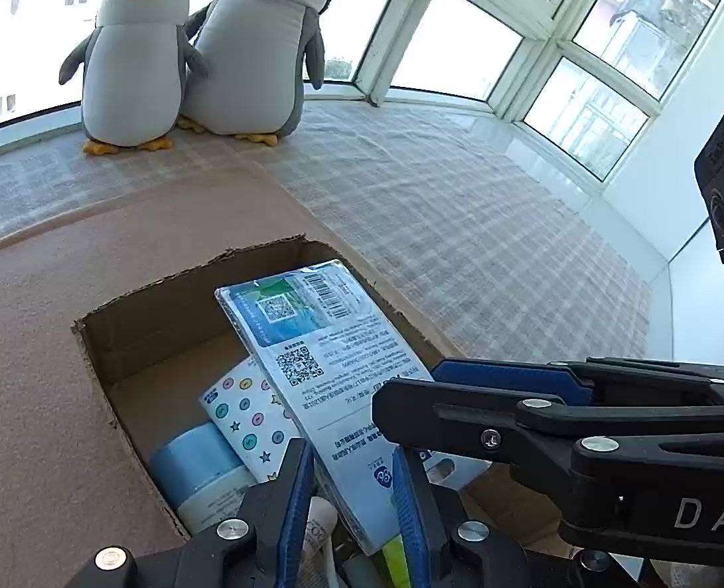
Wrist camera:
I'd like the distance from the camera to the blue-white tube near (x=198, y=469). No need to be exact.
roughly 17 cm
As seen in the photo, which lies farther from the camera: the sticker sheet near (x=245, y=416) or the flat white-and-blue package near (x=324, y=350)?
the sticker sheet
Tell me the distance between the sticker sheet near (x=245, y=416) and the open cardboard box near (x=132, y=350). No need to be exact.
roughly 8 cm
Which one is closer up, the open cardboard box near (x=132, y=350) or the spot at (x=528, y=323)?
the open cardboard box near (x=132, y=350)
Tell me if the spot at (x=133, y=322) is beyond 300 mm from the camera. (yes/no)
no
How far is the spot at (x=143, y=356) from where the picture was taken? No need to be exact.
roughly 22 cm
